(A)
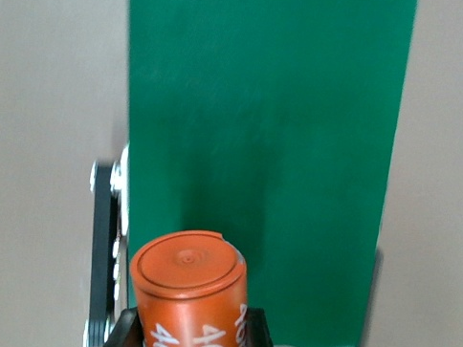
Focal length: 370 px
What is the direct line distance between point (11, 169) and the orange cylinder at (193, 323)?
20.7cm or so.

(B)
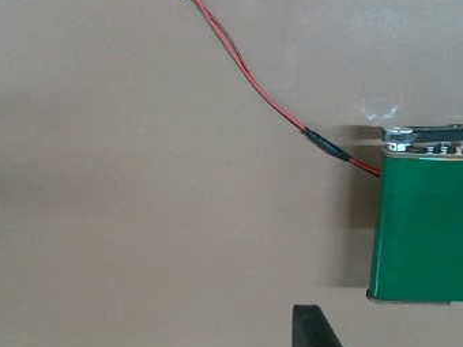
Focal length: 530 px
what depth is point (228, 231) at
Looks like 60.6cm.

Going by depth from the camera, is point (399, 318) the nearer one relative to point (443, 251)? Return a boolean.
false

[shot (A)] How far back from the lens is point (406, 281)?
Approximately 31.2cm.

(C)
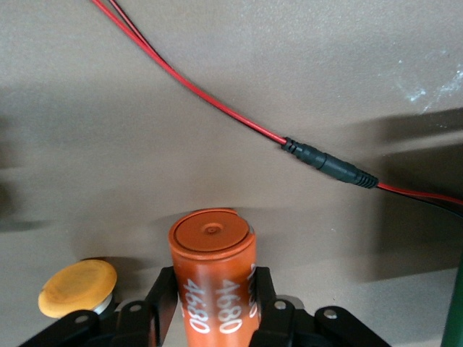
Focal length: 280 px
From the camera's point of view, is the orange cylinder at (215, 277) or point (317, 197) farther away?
Point (317, 197) is deeper.

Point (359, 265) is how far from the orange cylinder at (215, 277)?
Roughly 11.5cm.

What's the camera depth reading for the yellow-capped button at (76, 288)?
Estimated at 15.2cm.

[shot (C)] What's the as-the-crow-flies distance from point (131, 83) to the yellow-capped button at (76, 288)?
I get 11.4cm.

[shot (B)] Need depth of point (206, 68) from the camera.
Point (206, 68) sits about 55.3cm away.

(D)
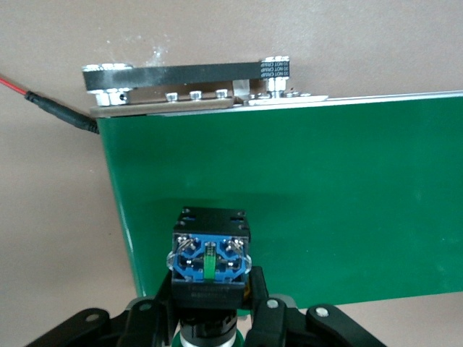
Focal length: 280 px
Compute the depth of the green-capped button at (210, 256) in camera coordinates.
Maybe 12.2cm.

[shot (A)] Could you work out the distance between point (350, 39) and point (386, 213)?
Roughly 15.6cm in a straight line.

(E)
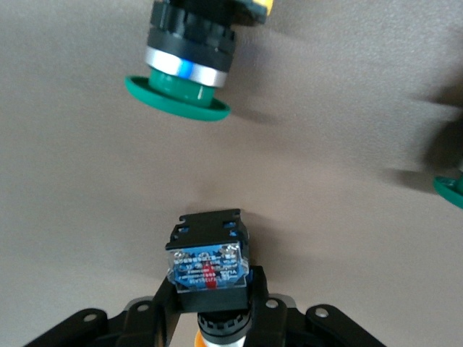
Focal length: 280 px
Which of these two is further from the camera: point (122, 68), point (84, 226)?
The more distant is point (84, 226).

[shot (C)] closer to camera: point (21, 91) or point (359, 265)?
Point (21, 91).

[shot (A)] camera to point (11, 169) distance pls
Roughly 26.2cm.

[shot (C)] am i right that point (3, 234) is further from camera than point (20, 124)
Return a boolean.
true

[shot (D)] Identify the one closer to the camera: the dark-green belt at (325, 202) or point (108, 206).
The dark-green belt at (325, 202) is closer.

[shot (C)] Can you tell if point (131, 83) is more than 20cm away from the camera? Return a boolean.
false

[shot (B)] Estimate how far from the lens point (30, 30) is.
Roughly 52.0cm.

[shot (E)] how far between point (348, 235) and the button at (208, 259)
My estimate is 7.3cm.

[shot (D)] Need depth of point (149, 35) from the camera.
Maybe 20.4cm.

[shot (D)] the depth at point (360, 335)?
Around 9.5cm.

